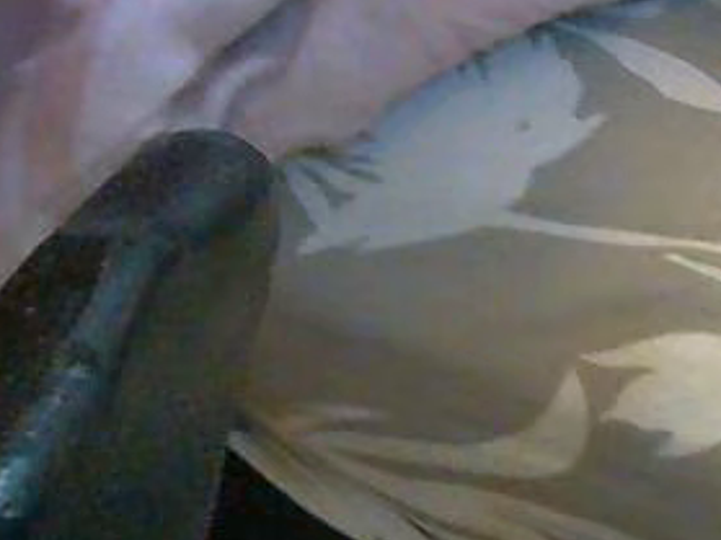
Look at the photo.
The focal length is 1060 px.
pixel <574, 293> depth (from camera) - 26.6 cm
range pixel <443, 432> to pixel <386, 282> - 5.3 cm
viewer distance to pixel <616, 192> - 26.3 cm
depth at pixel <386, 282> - 28.0 cm
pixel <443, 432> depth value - 30.7 cm
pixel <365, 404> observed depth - 31.5 cm
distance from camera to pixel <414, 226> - 27.3 cm
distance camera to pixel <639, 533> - 30.5 cm
